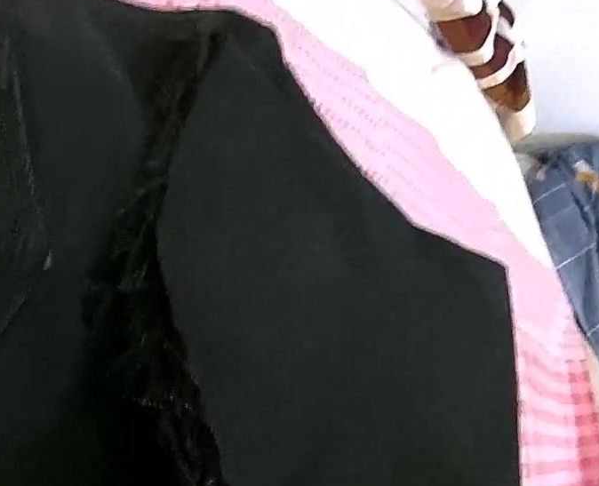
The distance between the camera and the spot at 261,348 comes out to one hundred fifty-eight millimetres.
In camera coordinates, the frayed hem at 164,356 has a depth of one hundred twenty-five millimetres.
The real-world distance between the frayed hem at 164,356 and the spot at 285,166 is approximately ninety-seven millimetres.
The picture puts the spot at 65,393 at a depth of one hundred thirteen millimetres.
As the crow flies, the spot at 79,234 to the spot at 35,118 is thirty-three millimetres.
